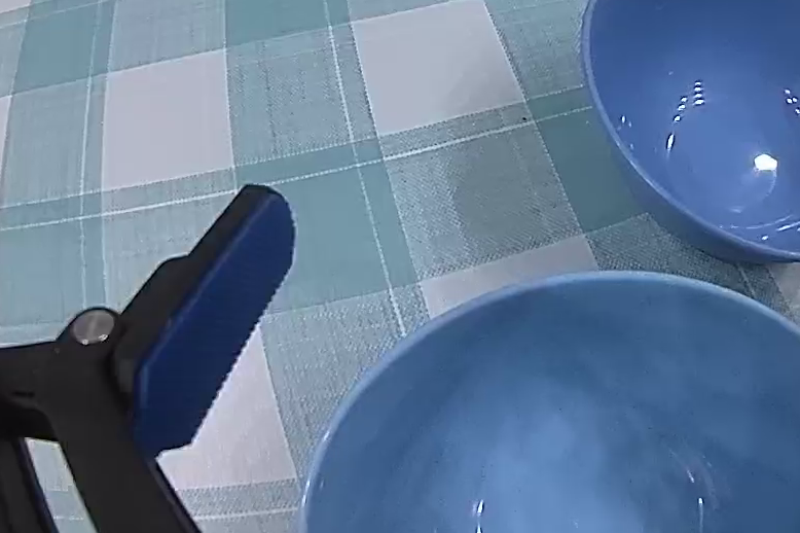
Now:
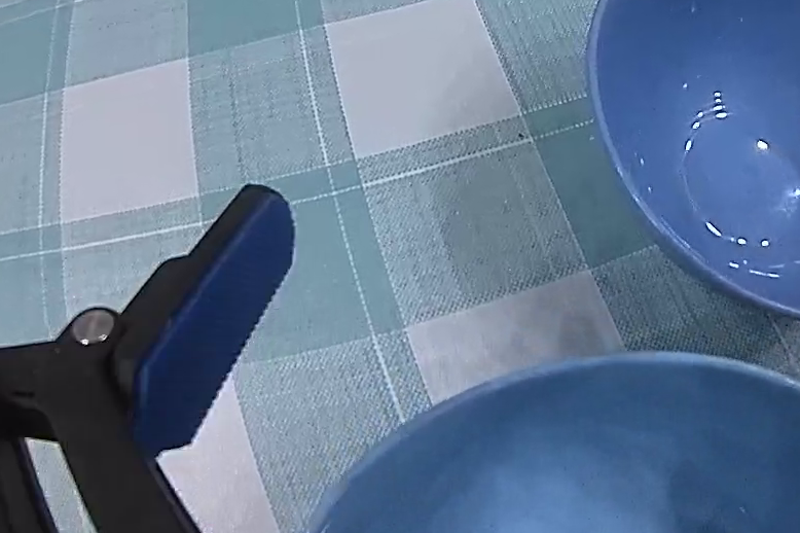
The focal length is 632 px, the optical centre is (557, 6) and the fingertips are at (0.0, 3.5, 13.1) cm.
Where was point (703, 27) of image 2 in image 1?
[684, 24]
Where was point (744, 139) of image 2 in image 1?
[725, 123]
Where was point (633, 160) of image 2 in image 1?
[626, 139]
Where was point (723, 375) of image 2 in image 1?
[701, 300]
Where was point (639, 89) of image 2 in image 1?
[629, 77]
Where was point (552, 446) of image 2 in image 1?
[548, 370]
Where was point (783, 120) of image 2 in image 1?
[757, 106]
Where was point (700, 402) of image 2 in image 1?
[679, 328]
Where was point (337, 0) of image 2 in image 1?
[360, 3]
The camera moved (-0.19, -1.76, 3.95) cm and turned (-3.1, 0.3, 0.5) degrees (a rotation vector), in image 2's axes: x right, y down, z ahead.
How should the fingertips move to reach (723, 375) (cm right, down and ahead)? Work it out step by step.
In image 1: (701, 300)
Lens distortion: too large to triangulate
Estimated depth: about 13.8 cm
Right of the camera: about 4.2 cm
Down from the camera: about 9.4 cm
From the fingertips = (right, down, depth) - fingertips = (4.2, 9.4, 13.8) - (0.0, 3.5, 13.1) = (4.2, 5.9, 0.7) cm
Would closing now pinch that exact spot? no
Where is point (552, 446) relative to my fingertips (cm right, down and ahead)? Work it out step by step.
In image 1: (548, 370)
Lens distortion: too large to triangulate
Estimated depth: about 15.1 cm
Right of the camera: about -0.2 cm
Down from the camera: about 12.7 cm
From the fingertips = (right, down, depth) - fingertips = (-0.2, 12.7, 15.1) - (0.0, 3.5, 13.1) = (-0.2, 9.2, 2.0) cm
Would closing now pinch that exact spot? no
